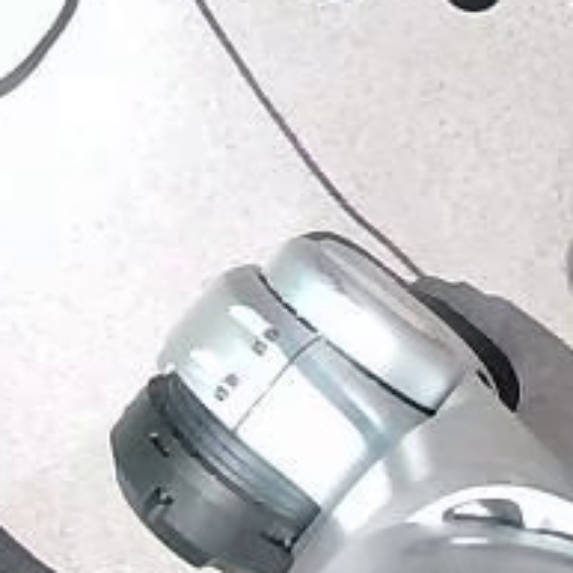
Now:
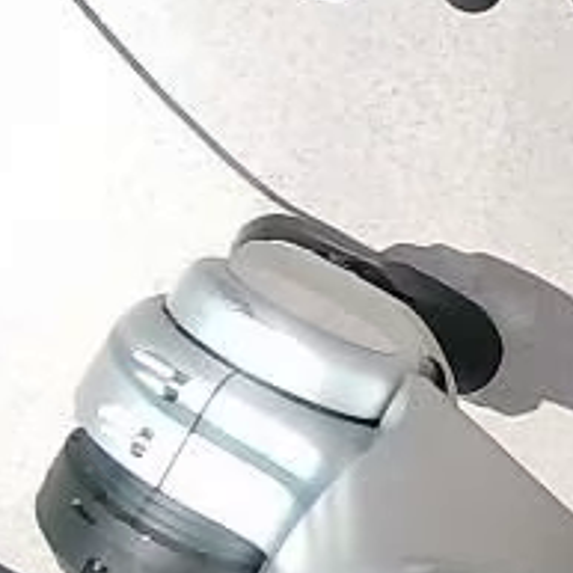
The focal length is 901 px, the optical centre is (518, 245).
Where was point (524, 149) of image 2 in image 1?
[568, 209]
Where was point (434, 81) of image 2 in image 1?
[495, 132]
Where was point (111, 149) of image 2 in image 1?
[186, 147]
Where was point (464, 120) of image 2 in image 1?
[517, 172]
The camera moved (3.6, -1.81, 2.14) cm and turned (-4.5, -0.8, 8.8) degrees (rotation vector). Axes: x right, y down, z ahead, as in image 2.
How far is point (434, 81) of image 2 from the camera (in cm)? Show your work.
Same point in image 1: (495, 132)
Lens distortion: small
With the camera's turn undone = (495, 132) rotated by (4.5, 0.8, -8.8) degrees = (485, 64)
Disparity in x = 485 - 434 = 51 px
Pixels from centre = 485 - 518 = -33 px
Depth = (focal length * move right - pixels from centre * move ahead) / disparity = (901 * 3.6 - (-33) * 2.14) / 51 = (3243.6 - (-70.62)) / 51 = 3314.22 / 51 = 65.0 cm
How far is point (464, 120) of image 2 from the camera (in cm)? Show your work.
Same point in image 1: (517, 172)
Lens distortion: small
With the camera's turn undone = (517, 172) rotated by (4.5, 0.8, -8.8) degrees = (513, 101)
Disparity in x = 513 - 464 = 49 px
Pixels from centre = 513 - 518 = -5 px
Depth = (focal length * move right - pixels from centre * move ahead) / disparity = (901 * 3.6 - (-5) * 2.14) / 49 = (3243.6 - (-10.7)) / 49 = 3254.3 / 49 = 66.4 cm
